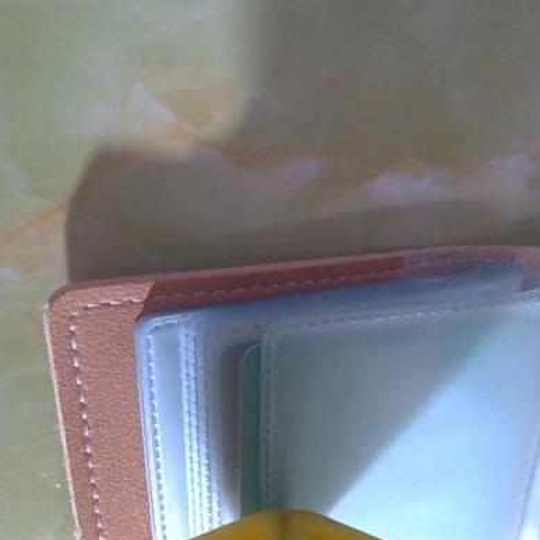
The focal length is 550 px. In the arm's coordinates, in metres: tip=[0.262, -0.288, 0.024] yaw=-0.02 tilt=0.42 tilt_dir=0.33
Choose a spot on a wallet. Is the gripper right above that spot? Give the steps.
Wallet: pixel (409, 396)
Spot straight below the gripper: (283, 505)
Offset right in the image ≈ 0.021 m
Offset up in the image ≈ 0.019 m
Image right, in the arm's axes = (cos(yaw), sin(yaw)) = (cos(-0.02), sin(-0.02)) = (1.000, -0.020)
Image up, in the arm's axes = (-sin(yaw), cos(yaw)) = (0.020, 1.000)
Move = offset right · image right + offset up · image up = 0.021 · (1.000, -0.020) + 0.019 · (0.020, 1.000) = (0.021, 0.019) m
Goal = tip + move = (0.262, -0.288) + (0.021, 0.019) = (0.283, -0.269) m
Distance to move = √(0.021² + 0.019²) = 0.028 m
Lined up (within 0.02 m)? 0.028 ≥ 0.02, so no
